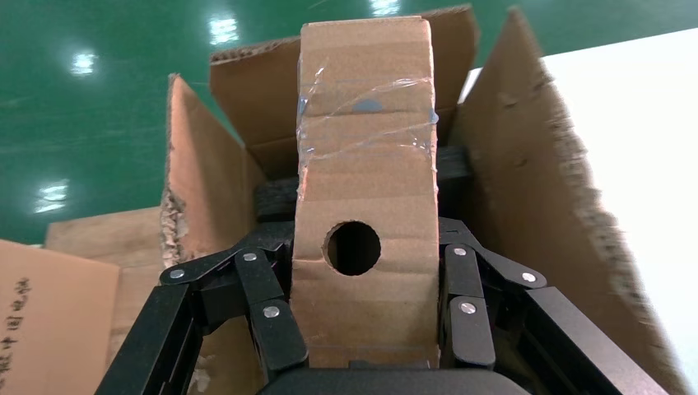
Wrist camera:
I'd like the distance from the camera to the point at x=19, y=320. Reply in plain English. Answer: The point at x=19, y=320 lies at roughly 0.784 metres from the camera.
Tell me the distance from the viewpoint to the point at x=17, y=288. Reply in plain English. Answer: The camera depth at the point at x=17, y=288 is 0.791 metres.
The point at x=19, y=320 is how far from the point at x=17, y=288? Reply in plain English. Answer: From the point at x=17, y=288 to the point at x=19, y=320 it is 0.070 metres.
